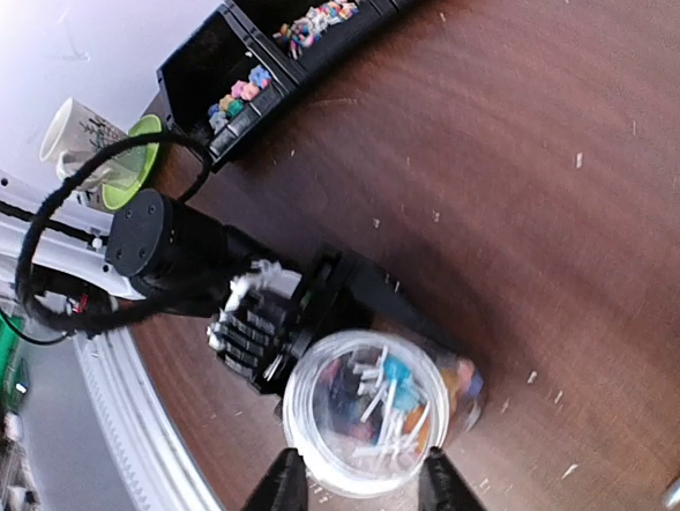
**What is the depth value of the point at (649, 303)? Give it in millimetres. Digits only.**
188

**In three-dimensional space, how far apart are the point at (488, 282) and the point at (23, 384)? Give it in millimetres. Digits only.**
848

**Estimate how far from the lens the point at (345, 103) is. Give it in millimetres. Digits only.**
351

**Estimate the distance from the camera to the point at (133, 220). Give it in millimetres. Digits only.**
225

